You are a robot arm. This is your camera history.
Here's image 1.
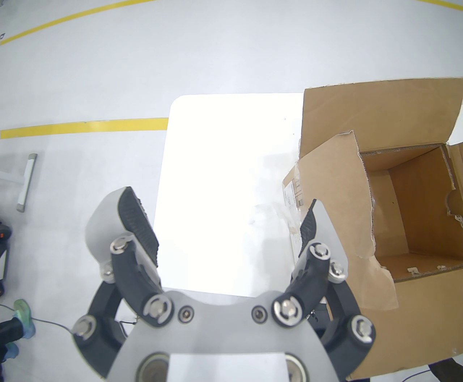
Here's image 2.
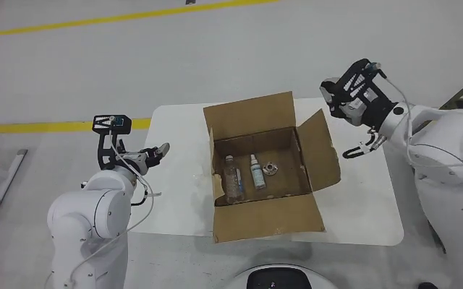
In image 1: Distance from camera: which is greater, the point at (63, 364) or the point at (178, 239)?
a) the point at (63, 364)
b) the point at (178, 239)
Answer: a
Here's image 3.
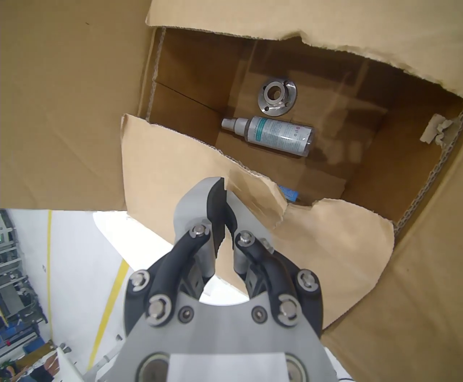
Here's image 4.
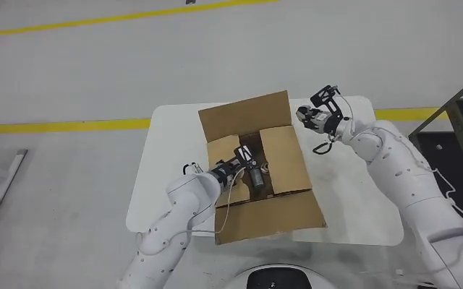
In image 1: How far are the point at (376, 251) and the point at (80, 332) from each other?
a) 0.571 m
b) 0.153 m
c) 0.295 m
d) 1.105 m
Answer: a
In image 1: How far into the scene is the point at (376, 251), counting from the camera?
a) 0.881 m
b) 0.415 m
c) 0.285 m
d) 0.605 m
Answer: b
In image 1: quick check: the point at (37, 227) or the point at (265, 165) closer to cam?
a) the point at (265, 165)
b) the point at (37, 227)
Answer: a
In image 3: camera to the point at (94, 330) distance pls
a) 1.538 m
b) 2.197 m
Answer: b
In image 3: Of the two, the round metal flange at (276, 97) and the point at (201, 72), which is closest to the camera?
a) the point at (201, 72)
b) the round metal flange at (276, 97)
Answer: a
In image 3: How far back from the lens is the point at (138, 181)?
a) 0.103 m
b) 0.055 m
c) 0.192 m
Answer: c
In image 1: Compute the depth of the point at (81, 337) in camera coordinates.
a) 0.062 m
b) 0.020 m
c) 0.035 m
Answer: a
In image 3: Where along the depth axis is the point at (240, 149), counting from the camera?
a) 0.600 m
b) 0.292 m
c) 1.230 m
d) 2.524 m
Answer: b
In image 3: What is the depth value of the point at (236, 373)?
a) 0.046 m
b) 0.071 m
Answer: a
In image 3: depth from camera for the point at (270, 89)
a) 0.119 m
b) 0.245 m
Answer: b
